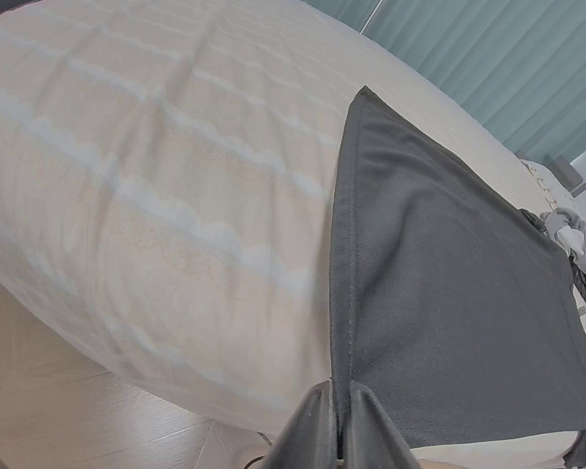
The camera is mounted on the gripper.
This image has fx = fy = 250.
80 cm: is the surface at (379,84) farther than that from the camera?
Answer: no
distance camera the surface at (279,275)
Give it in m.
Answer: 0.137 m
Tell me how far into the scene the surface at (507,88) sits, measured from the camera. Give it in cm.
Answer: 111.6 cm
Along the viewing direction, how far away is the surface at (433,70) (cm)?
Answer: 126.3 cm
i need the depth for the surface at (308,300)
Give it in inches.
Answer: 5.2 in
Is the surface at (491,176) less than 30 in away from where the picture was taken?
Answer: yes
